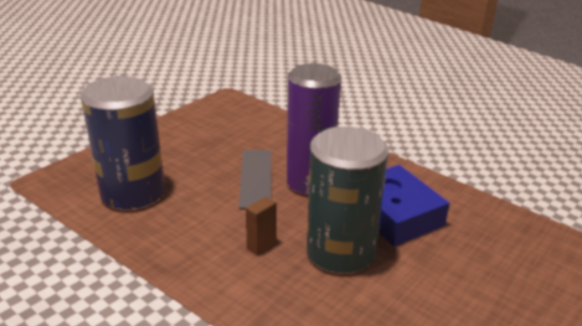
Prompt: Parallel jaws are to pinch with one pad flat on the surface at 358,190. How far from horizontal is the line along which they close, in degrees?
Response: 0

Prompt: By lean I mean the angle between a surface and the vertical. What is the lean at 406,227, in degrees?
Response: 1

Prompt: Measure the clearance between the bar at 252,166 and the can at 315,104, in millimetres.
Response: 17

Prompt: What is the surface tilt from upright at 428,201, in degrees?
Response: 90

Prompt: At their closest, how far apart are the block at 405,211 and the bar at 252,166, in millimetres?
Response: 80

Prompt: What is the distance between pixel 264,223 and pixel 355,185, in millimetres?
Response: 107

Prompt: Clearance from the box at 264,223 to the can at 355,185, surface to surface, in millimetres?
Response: 29

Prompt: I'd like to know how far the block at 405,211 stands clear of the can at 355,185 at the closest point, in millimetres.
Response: 17

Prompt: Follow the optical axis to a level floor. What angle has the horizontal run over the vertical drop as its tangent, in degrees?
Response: 58

